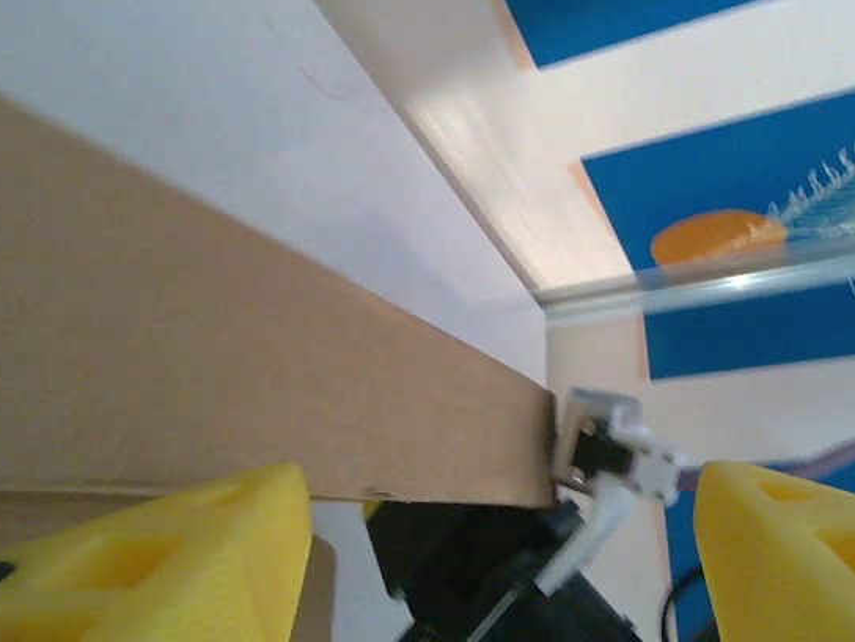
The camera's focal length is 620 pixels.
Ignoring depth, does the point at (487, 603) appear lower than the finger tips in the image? Yes.
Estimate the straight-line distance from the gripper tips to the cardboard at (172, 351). I'd put it at 0.059 meters.
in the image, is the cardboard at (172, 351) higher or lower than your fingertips The cardboard at (172, 351) is higher in the image.
